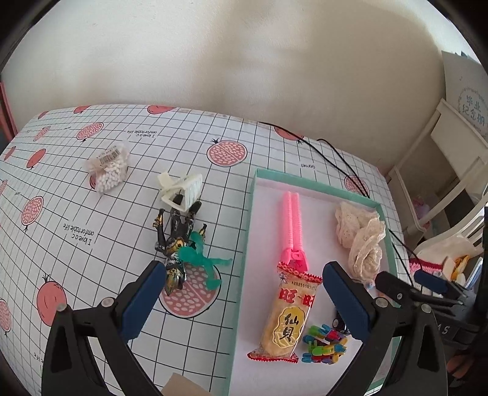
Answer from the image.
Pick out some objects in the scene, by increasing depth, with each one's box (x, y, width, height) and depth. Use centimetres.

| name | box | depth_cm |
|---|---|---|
| rice cracker packet | [247, 262, 75, 101] | 14.1 |
| colorful plastic toy | [302, 324, 45, 40] | 14.3 |
| teal plastic figurine | [177, 231, 55, 59] | 17.2 |
| pink plastic hair clip | [281, 191, 27, 81] | 19.4 |
| white plastic clip | [158, 172, 45, 40] | 20.0 |
| crumpled beige cloth | [335, 202, 51, 84] | 20.7 |

